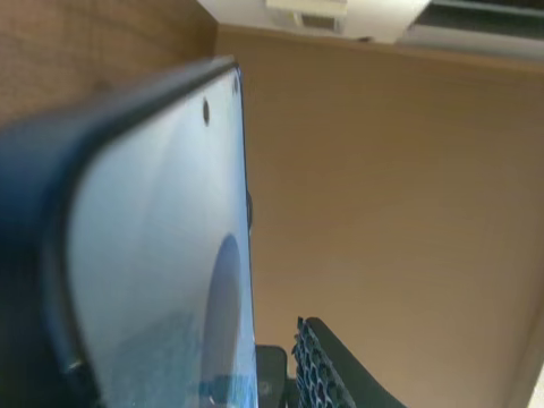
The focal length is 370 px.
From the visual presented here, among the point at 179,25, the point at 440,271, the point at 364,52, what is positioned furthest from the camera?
the point at 440,271

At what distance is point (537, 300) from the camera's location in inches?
31.44

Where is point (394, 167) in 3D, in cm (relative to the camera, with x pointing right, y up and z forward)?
(25.8, 7.8, 78.4)

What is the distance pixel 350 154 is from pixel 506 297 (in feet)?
1.495

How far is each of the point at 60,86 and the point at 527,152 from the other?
0.823 metres

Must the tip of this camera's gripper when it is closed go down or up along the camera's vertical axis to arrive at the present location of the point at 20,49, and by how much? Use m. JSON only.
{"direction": "up", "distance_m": 0.165}

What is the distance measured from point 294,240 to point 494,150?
1.483 feet

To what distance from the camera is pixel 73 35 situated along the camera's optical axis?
359mm

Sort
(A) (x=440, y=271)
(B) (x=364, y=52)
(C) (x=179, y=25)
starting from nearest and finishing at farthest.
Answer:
(C) (x=179, y=25) < (B) (x=364, y=52) < (A) (x=440, y=271)

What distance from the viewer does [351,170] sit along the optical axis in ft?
2.611

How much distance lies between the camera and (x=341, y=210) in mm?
813

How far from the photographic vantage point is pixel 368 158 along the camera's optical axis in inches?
31.00

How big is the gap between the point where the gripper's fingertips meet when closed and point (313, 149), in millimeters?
726

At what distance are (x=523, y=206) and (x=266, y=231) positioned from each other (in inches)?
21.10

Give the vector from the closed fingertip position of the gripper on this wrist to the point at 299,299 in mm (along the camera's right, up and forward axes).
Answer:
(69, -190, 768)

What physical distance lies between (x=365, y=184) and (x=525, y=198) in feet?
1.054

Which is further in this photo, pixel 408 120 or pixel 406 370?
pixel 406 370

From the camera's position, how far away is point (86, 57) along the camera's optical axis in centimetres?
38.6

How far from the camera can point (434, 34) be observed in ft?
2.416

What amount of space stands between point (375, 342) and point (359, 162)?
1.372 ft

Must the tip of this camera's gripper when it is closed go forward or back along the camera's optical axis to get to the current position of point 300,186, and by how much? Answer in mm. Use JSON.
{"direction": "forward", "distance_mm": 720}

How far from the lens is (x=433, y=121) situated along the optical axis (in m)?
0.761

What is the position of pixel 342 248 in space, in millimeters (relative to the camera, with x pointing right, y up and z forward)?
(157, -100, 828)

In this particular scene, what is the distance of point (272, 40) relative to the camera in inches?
30.49

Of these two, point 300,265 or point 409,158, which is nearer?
point 409,158

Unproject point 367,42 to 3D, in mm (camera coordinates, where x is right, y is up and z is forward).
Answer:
(194, 329, 754)
